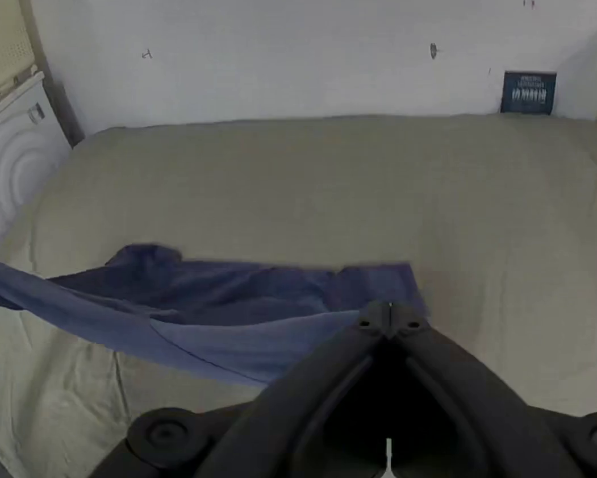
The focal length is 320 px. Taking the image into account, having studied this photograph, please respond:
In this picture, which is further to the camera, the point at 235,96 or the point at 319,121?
the point at 235,96

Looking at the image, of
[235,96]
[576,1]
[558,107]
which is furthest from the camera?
[235,96]

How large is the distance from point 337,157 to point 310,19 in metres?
0.406

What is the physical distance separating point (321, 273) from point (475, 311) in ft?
0.826

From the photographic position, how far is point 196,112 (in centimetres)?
110.0

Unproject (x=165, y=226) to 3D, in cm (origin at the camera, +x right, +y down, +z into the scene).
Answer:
(-30.8, -1.5, 72.1)

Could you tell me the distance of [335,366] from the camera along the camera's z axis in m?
0.081

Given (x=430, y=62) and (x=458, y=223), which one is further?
(x=430, y=62)

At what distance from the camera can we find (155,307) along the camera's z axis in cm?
57.3

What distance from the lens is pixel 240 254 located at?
62.1 cm

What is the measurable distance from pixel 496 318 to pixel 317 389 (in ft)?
1.445

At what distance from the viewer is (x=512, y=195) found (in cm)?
53.8

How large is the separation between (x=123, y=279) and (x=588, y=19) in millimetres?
1329

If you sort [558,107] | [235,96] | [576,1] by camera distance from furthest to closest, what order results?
[235,96]
[558,107]
[576,1]

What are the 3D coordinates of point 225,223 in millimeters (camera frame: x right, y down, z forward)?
(-155, -28, 685)

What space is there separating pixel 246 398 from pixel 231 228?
341 mm

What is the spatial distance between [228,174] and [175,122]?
53.9cm

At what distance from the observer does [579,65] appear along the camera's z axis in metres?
0.579

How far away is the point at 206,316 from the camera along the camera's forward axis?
0.532 m

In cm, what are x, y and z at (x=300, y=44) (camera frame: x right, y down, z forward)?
(-2.0, -54.4, 81.3)

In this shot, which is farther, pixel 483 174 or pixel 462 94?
pixel 462 94

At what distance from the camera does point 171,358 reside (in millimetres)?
503

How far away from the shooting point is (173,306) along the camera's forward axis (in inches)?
22.24
